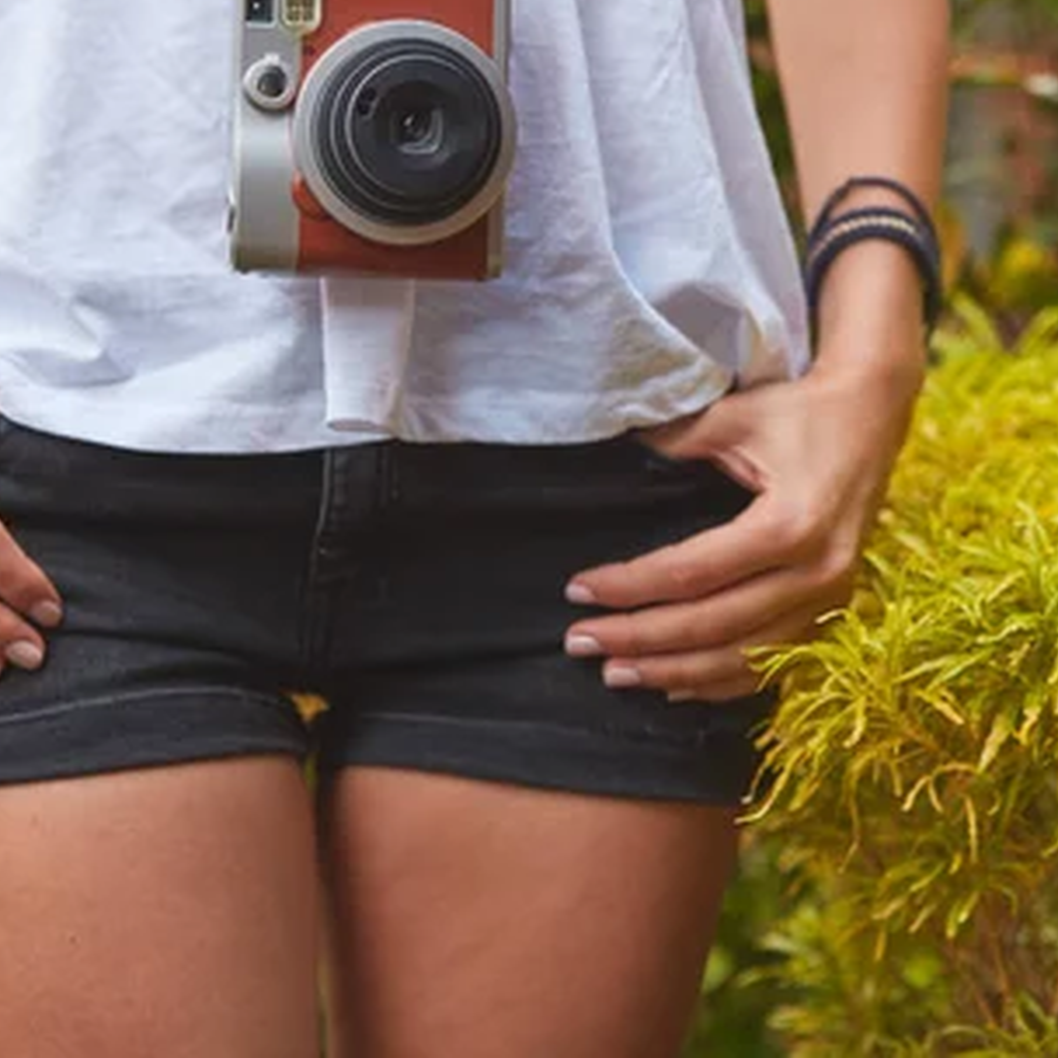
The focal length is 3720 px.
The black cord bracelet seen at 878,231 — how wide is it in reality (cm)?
5 cm.
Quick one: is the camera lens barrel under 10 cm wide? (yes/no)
Yes.
